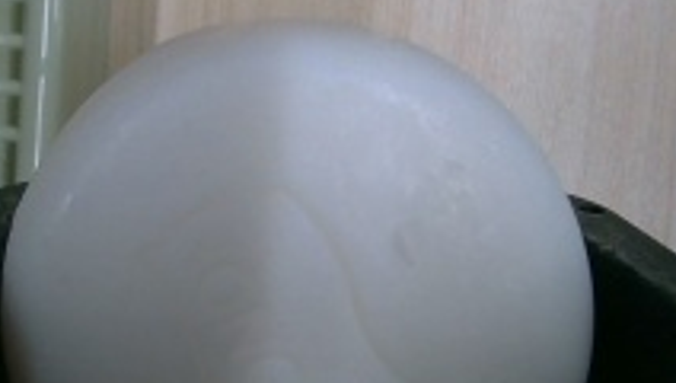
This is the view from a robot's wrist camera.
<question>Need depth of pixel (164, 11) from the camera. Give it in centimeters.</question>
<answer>Pixel (164, 11) sits about 15.4 centimeters away.</answer>
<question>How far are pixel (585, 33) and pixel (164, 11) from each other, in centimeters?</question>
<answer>~9.5 centimeters</answer>
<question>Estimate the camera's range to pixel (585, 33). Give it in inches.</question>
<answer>Estimated at 6.6 inches.</answer>
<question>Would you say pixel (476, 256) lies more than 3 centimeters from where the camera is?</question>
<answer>Yep.</answer>
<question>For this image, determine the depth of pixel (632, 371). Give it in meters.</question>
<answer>About 0.081 meters.</answer>
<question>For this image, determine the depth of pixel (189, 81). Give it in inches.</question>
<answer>That's 2.6 inches.</answer>
